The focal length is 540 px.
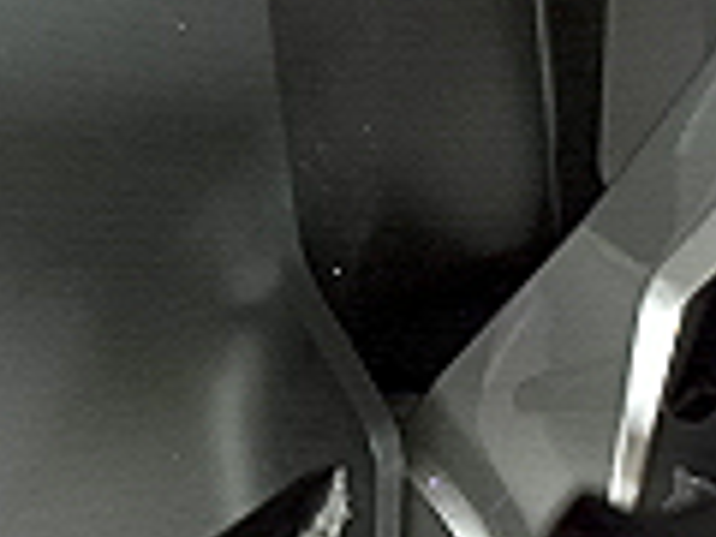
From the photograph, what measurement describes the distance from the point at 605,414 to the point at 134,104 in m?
0.152

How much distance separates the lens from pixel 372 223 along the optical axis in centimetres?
24.2

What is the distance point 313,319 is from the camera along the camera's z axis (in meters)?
0.181

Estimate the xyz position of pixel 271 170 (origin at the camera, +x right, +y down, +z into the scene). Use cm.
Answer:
(-2.7, -3.2, 17.6)

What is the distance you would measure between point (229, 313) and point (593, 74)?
23.3 centimetres

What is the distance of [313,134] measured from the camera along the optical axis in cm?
22.0

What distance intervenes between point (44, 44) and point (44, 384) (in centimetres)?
8.7

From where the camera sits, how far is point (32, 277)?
0.144 metres

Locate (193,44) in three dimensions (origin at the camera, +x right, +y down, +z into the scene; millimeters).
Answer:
(-46, -63, 158)

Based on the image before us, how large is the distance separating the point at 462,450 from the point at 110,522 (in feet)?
0.358

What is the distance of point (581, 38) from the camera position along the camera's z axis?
0.920 feet

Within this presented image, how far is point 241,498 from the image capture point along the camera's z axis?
18.4 cm

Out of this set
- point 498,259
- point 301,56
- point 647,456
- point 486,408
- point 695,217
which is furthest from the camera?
point 498,259

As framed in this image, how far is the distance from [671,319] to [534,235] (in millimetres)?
187

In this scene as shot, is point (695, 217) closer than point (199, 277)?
Yes

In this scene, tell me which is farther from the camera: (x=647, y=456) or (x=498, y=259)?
(x=498, y=259)

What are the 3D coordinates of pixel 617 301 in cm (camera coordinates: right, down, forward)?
(6.6, 0.8, 13.0)

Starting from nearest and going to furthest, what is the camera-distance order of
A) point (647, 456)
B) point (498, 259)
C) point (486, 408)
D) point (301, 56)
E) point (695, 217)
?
point (695, 217)
point (647, 456)
point (486, 408)
point (301, 56)
point (498, 259)

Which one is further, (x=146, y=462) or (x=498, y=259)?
(x=498, y=259)

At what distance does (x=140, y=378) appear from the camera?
163mm

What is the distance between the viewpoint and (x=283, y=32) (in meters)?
0.209

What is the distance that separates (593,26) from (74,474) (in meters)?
0.302

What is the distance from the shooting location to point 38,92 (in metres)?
0.139
